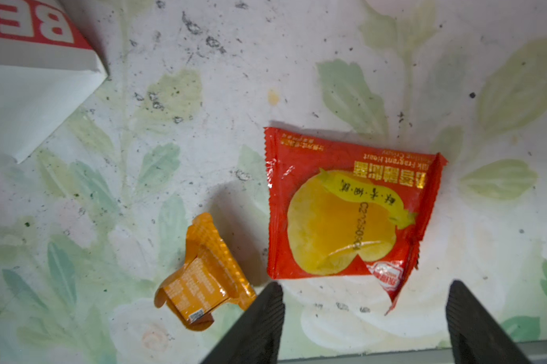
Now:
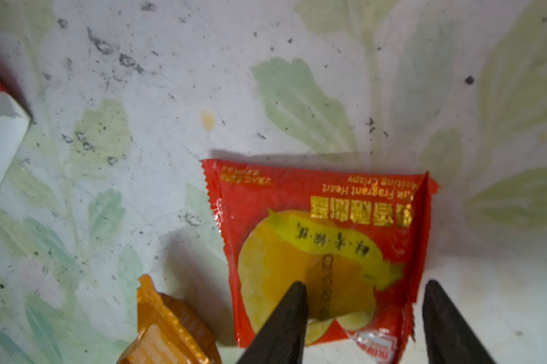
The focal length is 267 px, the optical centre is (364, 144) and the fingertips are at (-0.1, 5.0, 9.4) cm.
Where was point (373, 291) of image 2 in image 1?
[395, 229]
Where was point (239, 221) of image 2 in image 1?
[292, 176]
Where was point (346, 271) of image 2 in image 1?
[376, 214]
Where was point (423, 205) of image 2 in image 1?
[434, 175]
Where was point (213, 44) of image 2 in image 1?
[289, 41]
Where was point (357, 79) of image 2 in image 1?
[396, 83]
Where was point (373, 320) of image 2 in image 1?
[389, 253]
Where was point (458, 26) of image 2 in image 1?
[470, 59]
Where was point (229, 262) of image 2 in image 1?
[274, 209]
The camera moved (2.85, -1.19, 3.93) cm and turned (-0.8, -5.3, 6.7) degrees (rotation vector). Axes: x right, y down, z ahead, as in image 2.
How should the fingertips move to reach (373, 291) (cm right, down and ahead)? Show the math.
Same point in image 1: (395, 229)
Lens distortion: small
Without the rotation = (395, 229) rotated by (0.8, 5.3, -6.7) degrees = (430, 221)
Shift in y = 221 − 291 = -70 px
Pixels from centre = 221 − 144 = 77 px
Depth = (focal length × move down − pixels from centre × move ahead) / shift = (267 × (-1.19) − 77 × 3.93) / (-70) = (-317.73 − 302.61) / (-70) = -620.34 / (-70) = 8.9 cm
Right of the camera ≈ 0.3 cm
Down from the camera ≈ 4.6 cm
From the fingertips = (right, down, depth) − fingertips = (0.3, 4.6, 8.9) − (-0.1, 5.0, 9.4) = (0.4, -0.4, -0.5) cm
Between the fingers? yes
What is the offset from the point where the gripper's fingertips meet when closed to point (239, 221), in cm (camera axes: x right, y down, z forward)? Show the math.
Same point in image 1: (292, 176)
Lens distortion: small
Without the rotation = (292, 176) rotated by (0.8, 5.3, -6.7) degrees = (322, 178)
Shift in x = 322 − 239 = 83 px
Pixels from centre = 322 − 364 = -42 px
Depth = (focal length × move right − pixels from centre × move ahead) / shift = (267 × 2.85 − (-42) × 3.93) / 83 = (760.95 − (-165.06)) / 83 = 926.01 / 83 = 11.2 cm
Right of the camera ≈ -5.2 cm
Down from the camera ≈ 3.0 cm
From the fingertips = (right, down, depth) − fingertips = (-5.2, 3.0, 11.2) − (-0.1, 5.0, 9.4) = (-5.1, -2.0, 1.8) cm
Between the fingers? no
